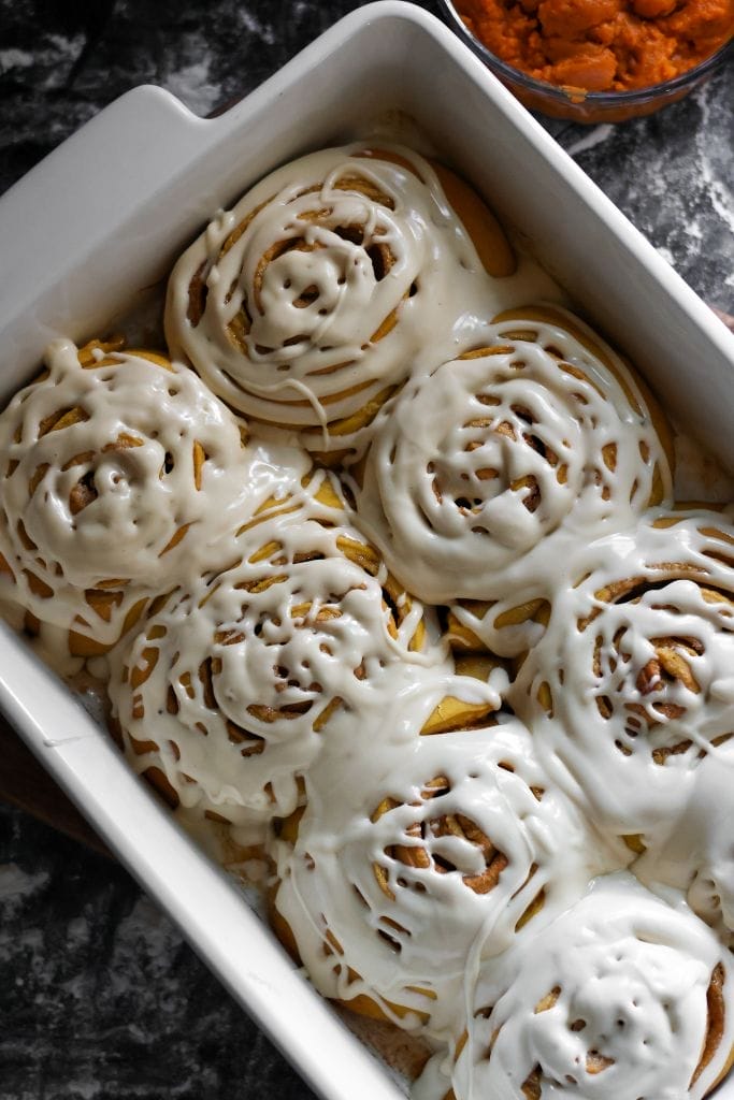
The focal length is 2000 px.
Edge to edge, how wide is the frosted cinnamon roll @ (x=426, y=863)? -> Around 10.0 centimetres across.
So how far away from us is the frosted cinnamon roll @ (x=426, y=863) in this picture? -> Approximately 59.6 centimetres.
